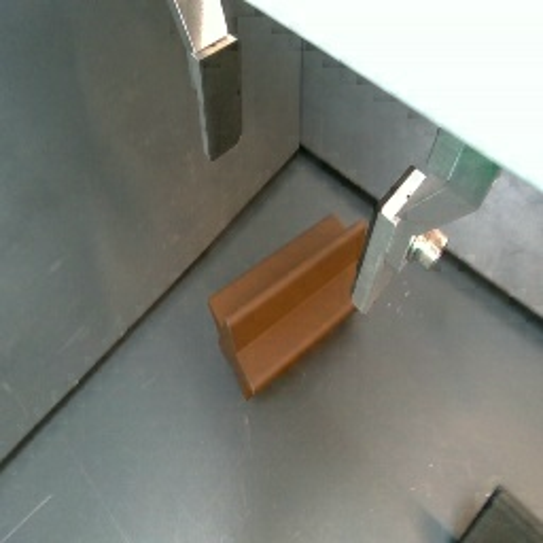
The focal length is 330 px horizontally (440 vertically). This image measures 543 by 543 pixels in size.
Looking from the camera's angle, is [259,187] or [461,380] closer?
[461,380]

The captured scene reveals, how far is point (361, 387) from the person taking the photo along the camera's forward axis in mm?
216

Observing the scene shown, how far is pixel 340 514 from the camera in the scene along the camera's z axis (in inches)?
7.21

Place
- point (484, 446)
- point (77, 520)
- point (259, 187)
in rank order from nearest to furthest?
point (77, 520) → point (484, 446) → point (259, 187)

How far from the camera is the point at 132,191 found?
21.7 centimetres

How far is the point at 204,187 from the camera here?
24.8cm

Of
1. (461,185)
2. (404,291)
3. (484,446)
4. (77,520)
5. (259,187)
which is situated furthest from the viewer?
(259,187)

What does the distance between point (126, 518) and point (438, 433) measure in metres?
0.186

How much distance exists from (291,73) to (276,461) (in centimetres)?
23.9

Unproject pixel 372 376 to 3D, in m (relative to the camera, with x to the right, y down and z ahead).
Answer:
(0.071, 0.051, 0.219)

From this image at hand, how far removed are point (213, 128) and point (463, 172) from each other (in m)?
0.099

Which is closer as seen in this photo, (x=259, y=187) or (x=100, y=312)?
(x=100, y=312)

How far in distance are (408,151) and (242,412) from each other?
199 millimetres

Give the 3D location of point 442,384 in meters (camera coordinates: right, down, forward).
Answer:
(0.117, 0.055, 0.218)

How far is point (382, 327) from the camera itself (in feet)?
0.774

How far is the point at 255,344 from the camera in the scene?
0.188m

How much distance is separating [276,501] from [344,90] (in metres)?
0.246

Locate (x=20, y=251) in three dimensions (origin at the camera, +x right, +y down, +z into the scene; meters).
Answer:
(-0.136, -0.009, 0.183)

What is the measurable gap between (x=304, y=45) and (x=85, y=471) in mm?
300

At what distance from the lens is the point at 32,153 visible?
0.606 feet

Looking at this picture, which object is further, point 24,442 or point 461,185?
point 24,442

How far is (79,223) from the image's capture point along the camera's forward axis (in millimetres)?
200

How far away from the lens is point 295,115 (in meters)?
0.299
